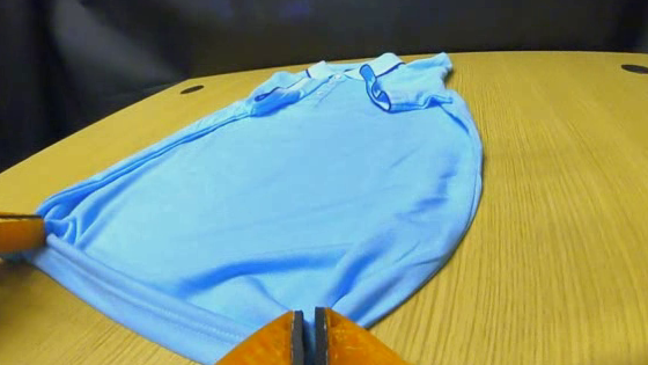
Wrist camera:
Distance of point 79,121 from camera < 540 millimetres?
no
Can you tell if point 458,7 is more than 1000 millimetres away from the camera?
no
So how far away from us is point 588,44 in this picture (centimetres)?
54.6 centimetres
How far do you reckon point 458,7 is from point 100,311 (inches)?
29.1 inches
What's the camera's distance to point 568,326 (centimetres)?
12.8 centimetres
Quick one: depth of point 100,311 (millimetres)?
186 millimetres
